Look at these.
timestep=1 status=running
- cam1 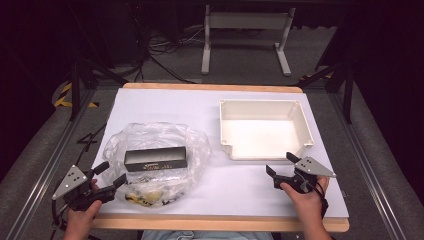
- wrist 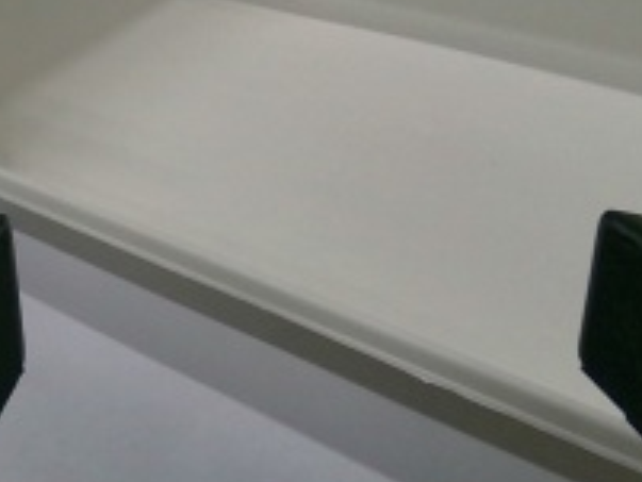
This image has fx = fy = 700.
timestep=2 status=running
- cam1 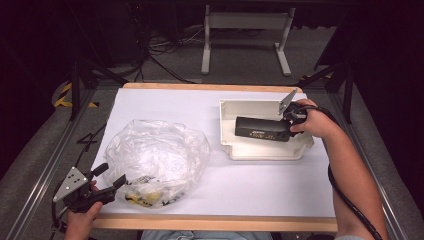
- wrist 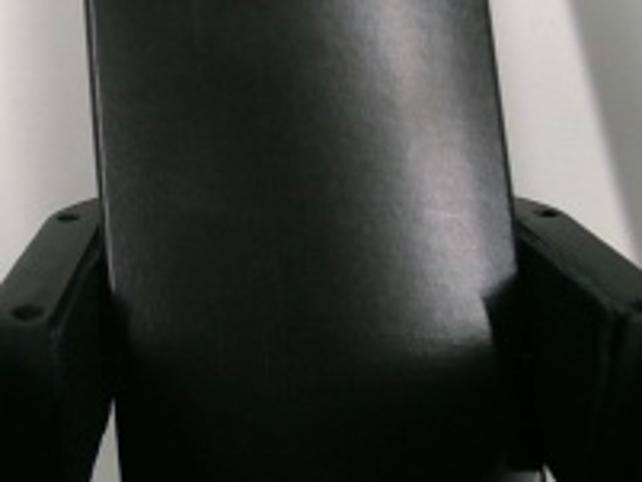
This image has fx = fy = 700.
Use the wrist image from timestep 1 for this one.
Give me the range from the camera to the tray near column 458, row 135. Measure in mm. about 245 mm
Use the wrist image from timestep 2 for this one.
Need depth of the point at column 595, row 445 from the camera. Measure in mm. about 76 mm
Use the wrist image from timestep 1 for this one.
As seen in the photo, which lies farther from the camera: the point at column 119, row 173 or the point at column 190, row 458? the point at column 119, row 173
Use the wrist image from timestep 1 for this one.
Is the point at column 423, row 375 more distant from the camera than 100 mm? yep
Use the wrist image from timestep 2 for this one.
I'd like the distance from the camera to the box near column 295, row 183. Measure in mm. about 81 mm
